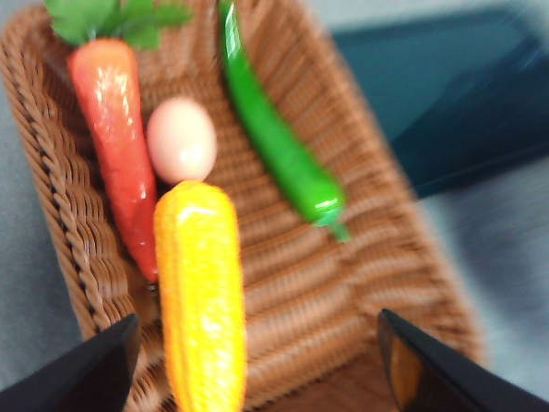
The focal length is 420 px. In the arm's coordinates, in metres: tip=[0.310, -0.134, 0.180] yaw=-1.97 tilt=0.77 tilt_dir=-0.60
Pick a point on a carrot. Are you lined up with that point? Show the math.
Carrot: at (102, 65)
Going straight down, the gripper lands at: (227, 354)
Gap right in the image ≈ -0.076 m
Gap up in the image ≈ 0.151 m
Image right, in the arm's axes = (cos(yaw), sin(yaw)) = (cos(-1.97), sin(-1.97)) = (-0.389, -0.921)
Image up, in the arm's axes = (-sin(yaw), cos(yaw)) = (0.921, -0.389)
Move = gap right × image right + gap up × image up = -0.076 × (-0.389, -0.921) + 0.151 × (0.921, -0.389) = (0.169, 0.011) m
New position = tip + move = (0.310, -0.134) + (0.169, 0.011) = (0.479, -0.123) m
Distance to move = √(0.169² + 0.011²) = 0.169 m
Lined up (within 0.02 m)? 0.169 ≥ 0.02, so no
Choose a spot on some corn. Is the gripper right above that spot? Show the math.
Corn: at (196, 236)
Going straight down, the gripper lands at: (227, 354)
Gap right in the image ≈ -0.019 m
Gap up in the image ≈ 0.060 m
Image right, in the arm's axes = (cos(yaw), sin(yaw)) = (cos(-1.97), sin(-1.97)) = (-0.389, -0.921)
Image up, in the arm's axes = (-sin(yaw), cos(yaw)) = (0.921, -0.389)
Move = gap right × image right + gap up × image up = -0.019 × (-0.389, -0.921) + 0.060 × (0.921, -0.389) = (0.063, -0.006) m
New position = tip + move = (0.310, -0.134) + (0.063, -0.006) = (0.373, -0.140) m
Distance to move = √(0.063² + (-0.006)²) = 0.063 m
Lined up (within 0.02 m)? 0.063 ≥ 0.02, so no
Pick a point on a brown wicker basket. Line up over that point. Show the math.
Brown wicker basket: at (316, 290)
Going straight down, the gripper lands at: (227, 354)
Gap right in the image ≈ 0.063 m
Gap up in the image ≈ 0.045 m
Image right, in the arm's axes = (cos(yaw), sin(yaw)) = (cos(-1.97), sin(-1.97)) = (-0.389, -0.921)
Image up, in the arm's axes = (-sin(yaw), cos(yaw)) = (0.921, -0.389)
Move = gap right × image right + gap up × image up = 0.063 × (-0.389, -0.921) + 0.045 × (0.921, -0.389) = (0.017, -0.076) m
New position = tip + move = (0.310, -0.134) + (0.017, -0.076) = (0.327, -0.210) m
Distance to move = √(0.017² + (-0.076)²) = 0.078 m
Lined up already (within 0.02 m)? 0.078 ≥ 0.02, so no
